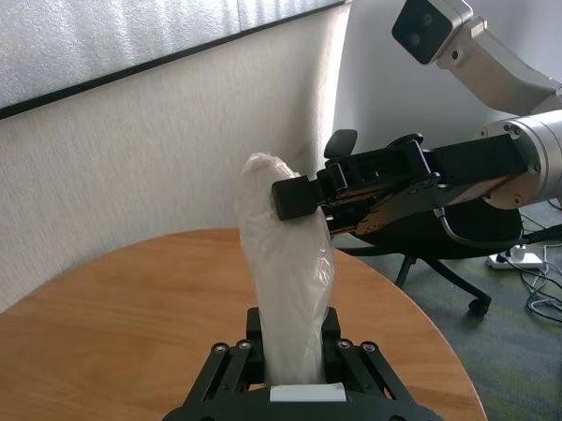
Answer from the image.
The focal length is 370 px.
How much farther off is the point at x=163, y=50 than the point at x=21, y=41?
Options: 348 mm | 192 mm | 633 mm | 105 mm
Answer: 192 mm
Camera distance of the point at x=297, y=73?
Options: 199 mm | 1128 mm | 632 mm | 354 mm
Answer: 1128 mm
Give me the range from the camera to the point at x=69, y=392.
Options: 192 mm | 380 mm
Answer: 380 mm
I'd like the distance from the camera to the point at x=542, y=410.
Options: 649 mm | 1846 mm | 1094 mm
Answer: 1094 mm
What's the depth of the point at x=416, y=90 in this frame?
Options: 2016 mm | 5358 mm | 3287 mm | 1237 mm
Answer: 1237 mm
